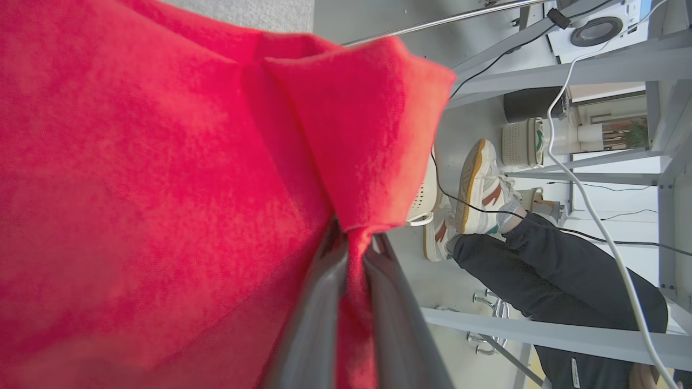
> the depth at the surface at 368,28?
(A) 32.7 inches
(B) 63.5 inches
(A)
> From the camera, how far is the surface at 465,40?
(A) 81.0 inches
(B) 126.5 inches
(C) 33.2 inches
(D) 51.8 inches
(D)
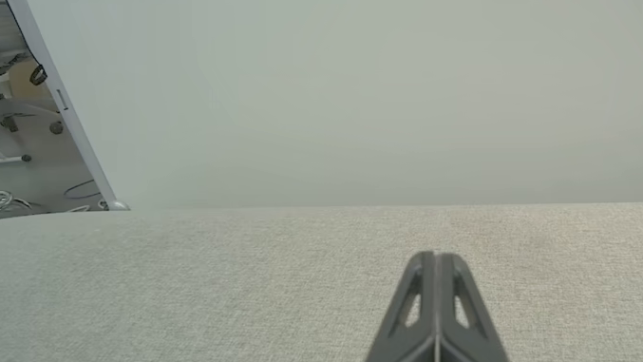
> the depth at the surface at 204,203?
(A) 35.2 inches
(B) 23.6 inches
(A)
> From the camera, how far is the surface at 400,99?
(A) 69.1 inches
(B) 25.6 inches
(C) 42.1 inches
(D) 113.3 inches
(B)
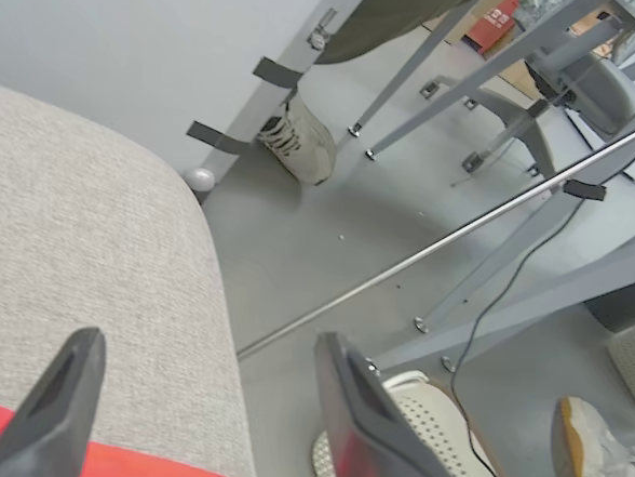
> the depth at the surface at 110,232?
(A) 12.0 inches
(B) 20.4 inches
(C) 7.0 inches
(A)
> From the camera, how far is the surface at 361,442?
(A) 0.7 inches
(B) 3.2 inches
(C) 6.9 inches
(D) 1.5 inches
(B)
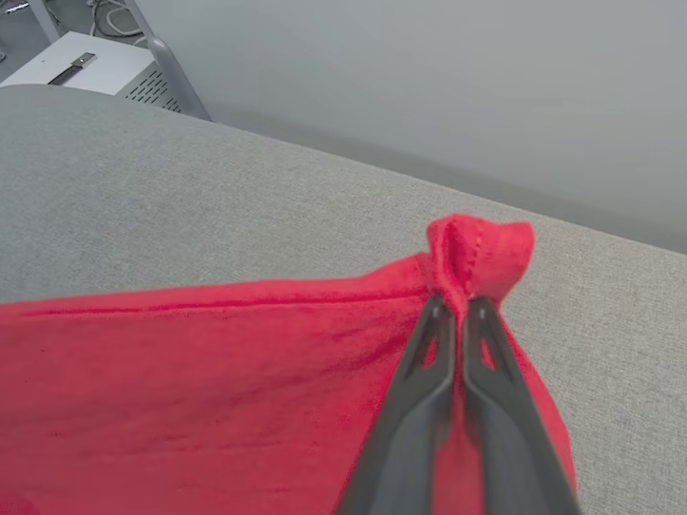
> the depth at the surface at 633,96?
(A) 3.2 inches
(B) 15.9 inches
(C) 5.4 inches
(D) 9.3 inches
(B)
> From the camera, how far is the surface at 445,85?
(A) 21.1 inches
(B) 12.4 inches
(A)
